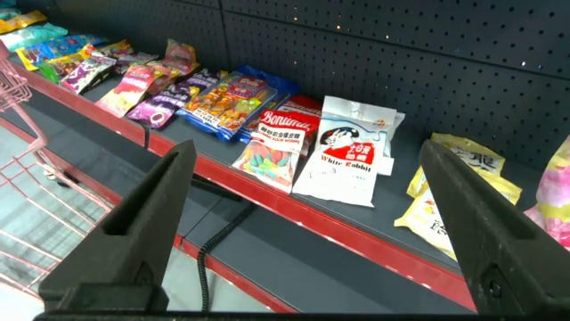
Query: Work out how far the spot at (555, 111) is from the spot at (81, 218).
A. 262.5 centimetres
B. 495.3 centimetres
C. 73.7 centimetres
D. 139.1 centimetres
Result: D. 139.1 centimetres
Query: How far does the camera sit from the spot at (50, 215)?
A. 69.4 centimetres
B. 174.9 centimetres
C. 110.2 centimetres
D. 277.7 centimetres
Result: C. 110.2 centimetres
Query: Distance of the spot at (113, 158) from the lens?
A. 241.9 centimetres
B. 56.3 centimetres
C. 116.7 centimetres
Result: C. 116.7 centimetres
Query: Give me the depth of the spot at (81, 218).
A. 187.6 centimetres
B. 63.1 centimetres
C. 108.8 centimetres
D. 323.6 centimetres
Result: C. 108.8 centimetres
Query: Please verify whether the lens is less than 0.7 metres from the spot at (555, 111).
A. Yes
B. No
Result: A. Yes
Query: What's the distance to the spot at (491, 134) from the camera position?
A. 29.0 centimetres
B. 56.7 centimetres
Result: B. 56.7 centimetres
